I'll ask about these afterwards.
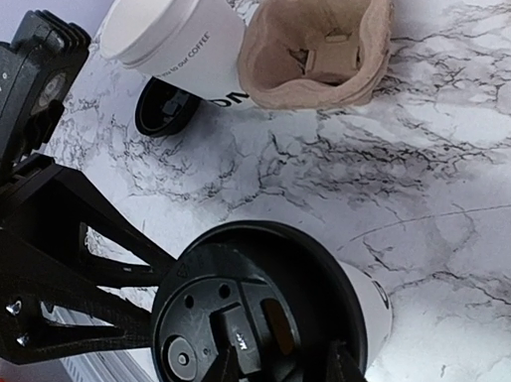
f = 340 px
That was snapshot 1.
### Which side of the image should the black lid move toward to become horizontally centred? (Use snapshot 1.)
right

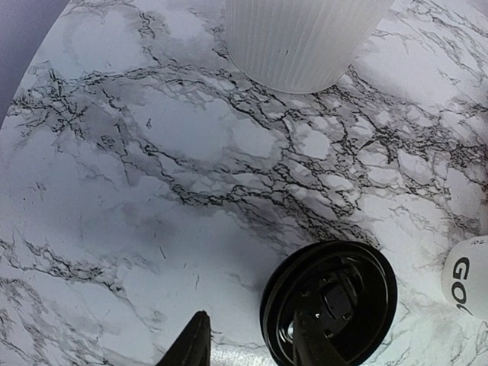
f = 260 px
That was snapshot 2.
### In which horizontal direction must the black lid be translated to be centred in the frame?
left

